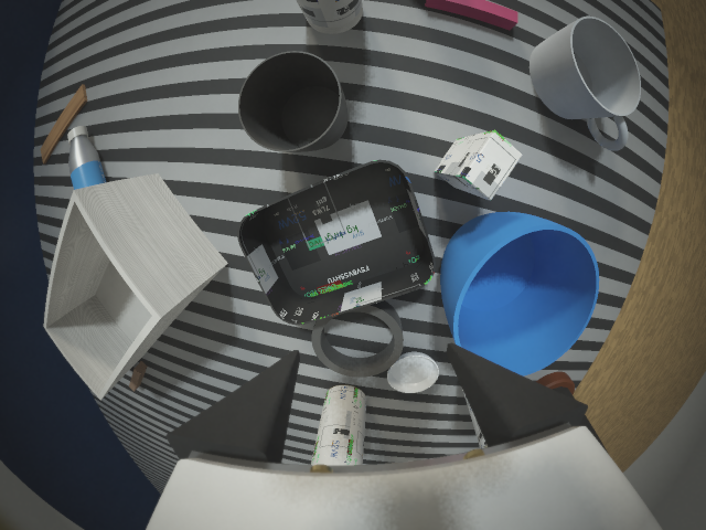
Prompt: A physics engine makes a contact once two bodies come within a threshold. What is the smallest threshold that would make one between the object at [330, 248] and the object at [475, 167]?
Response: 28 mm.

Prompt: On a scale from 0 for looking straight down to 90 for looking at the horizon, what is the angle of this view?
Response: 21 deg.

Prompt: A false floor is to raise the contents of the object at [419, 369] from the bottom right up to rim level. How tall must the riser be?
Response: 11 mm.

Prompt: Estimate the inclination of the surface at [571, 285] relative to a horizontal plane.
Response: 87 deg.

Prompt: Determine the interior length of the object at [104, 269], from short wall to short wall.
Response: 249 mm.

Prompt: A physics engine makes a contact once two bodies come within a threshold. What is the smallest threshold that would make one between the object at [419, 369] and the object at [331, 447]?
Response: 40 mm.

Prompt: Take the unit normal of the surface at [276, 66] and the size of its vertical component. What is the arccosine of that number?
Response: 89 deg.

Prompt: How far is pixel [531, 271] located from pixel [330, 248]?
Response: 211 mm.

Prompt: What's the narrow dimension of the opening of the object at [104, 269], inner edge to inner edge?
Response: 122 mm.

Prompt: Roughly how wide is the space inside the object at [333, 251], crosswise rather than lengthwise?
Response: 102 mm.

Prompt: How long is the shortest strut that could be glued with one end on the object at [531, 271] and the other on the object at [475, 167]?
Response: 24 mm.

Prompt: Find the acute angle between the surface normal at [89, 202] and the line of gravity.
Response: 90 deg.

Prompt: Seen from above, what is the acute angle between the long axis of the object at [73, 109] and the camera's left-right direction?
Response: 22 deg.

